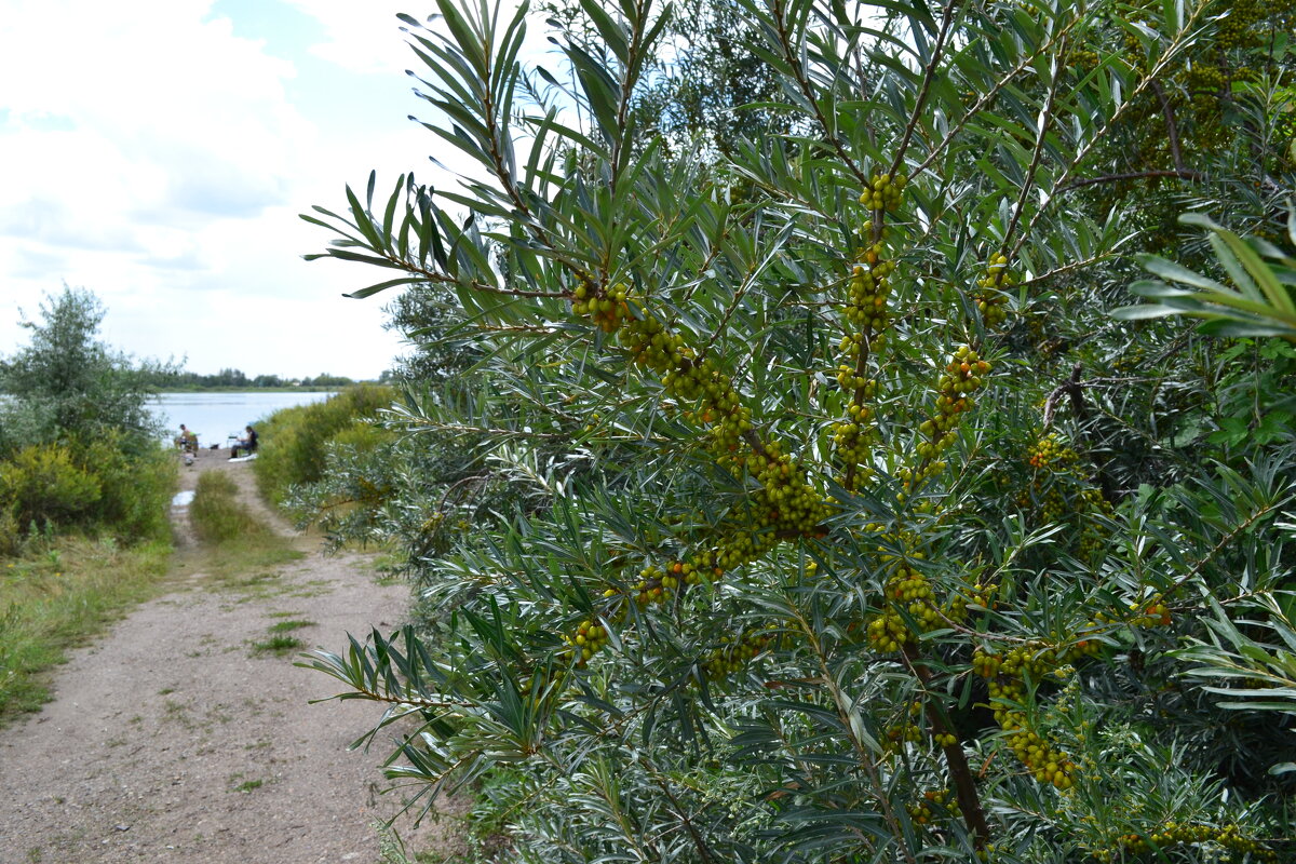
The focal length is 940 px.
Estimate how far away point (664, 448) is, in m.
0.824
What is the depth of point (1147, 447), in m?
1.107
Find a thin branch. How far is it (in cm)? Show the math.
Location: (1133, 176)
Opposite edges: (1057, 189), (1200, 173)
Apparent size = √((1200 − 1057)² + (189 − 173)²) = 144 px
Physical size ≈ 15.9 cm
Distance = focal length × physical size / apparent size = 940 × 15.9 / 144 = 103.8 cm
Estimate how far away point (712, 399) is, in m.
0.793
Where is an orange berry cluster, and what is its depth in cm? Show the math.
Location: (1013, 693)
Opposite edges: (1017, 647), (1043, 783)
Apparent size = √((1043 − 1017)² + (783 − 647)²) = 138 px
Physical size ≈ 12.1 cm
Distance = focal length × physical size / apparent size = 940 × 12.1 / 138 = 82.4 cm
